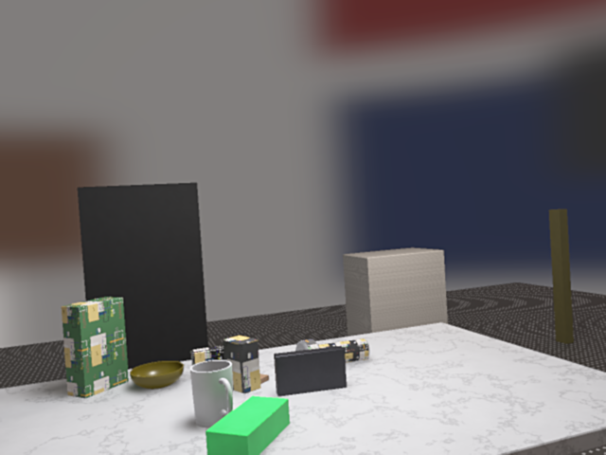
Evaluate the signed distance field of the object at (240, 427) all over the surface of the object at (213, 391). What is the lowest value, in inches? 0.4 inches.
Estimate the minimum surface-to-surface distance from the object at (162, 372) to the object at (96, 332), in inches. 1.2 inches.
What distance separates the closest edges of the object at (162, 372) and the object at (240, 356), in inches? 4.5 inches.
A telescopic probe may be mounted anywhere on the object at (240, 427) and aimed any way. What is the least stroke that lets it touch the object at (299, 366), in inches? 4.9 inches.
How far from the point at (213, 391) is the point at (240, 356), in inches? 7.0 inches.
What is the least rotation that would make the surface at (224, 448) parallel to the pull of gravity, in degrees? 0 degrees.
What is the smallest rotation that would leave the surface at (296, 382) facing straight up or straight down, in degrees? 90 degrees.
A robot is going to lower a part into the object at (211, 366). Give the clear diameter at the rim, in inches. 2.9 inches.
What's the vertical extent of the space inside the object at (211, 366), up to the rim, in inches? 4.0 inches.
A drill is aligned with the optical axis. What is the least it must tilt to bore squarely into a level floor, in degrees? 89 degrees.
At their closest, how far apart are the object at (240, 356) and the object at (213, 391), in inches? 4.0 inches.
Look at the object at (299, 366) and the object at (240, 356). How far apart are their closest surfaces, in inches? 1.9 inches.
